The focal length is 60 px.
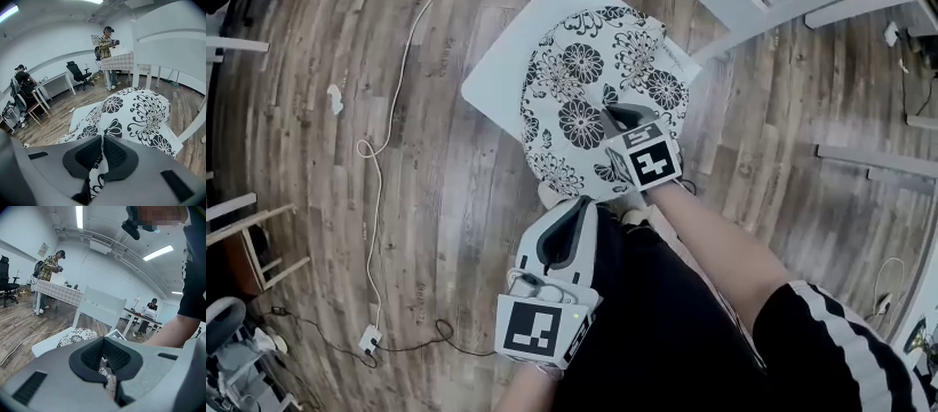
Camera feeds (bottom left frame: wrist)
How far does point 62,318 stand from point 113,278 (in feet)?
9.324

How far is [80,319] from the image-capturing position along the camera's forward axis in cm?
166.4

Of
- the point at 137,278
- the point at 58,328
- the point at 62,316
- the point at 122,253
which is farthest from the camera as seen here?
the point at 137,278

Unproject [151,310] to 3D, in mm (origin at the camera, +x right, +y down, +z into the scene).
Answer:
(1376, 34, 1428)

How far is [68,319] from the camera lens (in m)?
1.417

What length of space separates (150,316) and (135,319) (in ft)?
6.764

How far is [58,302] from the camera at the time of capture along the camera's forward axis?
182.6cm

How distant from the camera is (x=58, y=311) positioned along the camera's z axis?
5.181ft

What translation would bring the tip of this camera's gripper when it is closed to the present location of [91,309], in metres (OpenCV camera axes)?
(-0.107, -0.046, 0.398)

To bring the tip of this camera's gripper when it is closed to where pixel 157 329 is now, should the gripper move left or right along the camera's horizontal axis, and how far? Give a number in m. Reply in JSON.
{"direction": "right", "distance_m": 1.916}

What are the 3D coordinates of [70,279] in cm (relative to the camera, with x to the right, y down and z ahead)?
(-156.9, -142.7, 250.1)

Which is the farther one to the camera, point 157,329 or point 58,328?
point 157,329

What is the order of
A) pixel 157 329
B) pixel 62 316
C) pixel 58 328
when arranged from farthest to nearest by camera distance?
pixel 157 329, pixel 62 316, pixel 58 328

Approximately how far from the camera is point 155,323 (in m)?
1.279

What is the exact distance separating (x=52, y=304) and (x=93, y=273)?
2.219m

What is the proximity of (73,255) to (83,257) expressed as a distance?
0.518 metres

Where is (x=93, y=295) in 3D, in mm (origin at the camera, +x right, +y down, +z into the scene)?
(-83, -111, 499)

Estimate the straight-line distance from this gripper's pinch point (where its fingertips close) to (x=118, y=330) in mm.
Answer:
2040

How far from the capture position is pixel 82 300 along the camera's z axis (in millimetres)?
518

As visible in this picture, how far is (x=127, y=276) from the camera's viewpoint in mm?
2973

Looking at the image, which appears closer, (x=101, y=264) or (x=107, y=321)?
(x=107, y=321)

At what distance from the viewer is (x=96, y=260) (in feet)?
8.132

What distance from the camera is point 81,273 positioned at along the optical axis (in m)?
2.532

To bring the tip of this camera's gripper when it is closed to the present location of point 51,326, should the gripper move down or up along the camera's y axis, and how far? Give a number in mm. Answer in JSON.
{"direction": "down", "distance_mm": 293}

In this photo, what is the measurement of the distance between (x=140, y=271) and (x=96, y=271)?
224.1cm

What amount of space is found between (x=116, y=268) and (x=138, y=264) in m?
1.395

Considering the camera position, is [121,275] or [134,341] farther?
[121,275]
